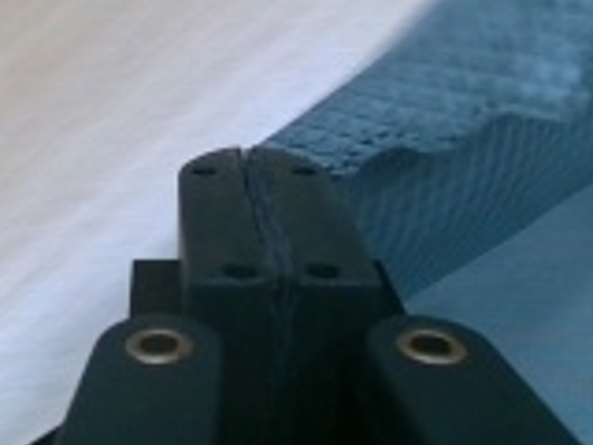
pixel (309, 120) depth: 15.8 centimetres.
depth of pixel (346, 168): 14.4 centimetres.
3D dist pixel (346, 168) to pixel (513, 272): 3.9 centimetres.
